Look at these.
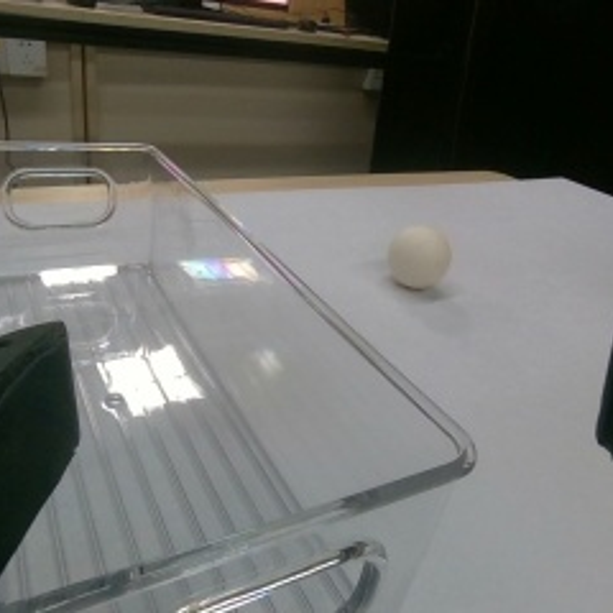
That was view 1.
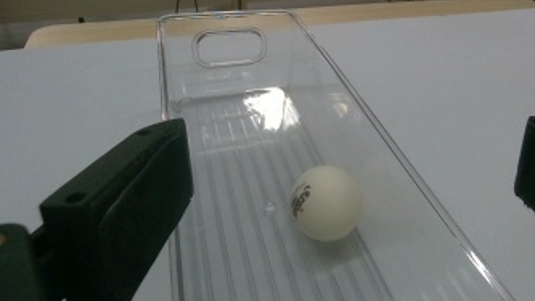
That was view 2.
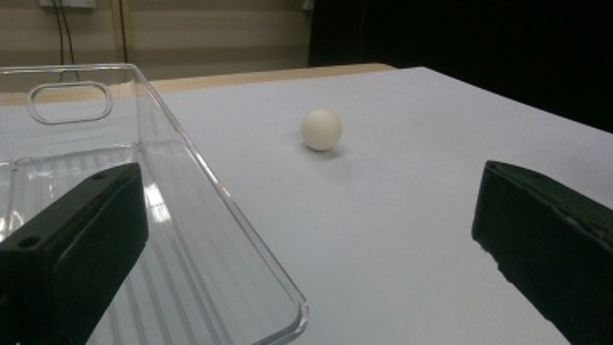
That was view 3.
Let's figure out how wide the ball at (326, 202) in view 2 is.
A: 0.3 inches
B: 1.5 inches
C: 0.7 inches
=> B
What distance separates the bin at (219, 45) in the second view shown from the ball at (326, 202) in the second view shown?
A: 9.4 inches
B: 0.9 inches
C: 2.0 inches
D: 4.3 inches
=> A
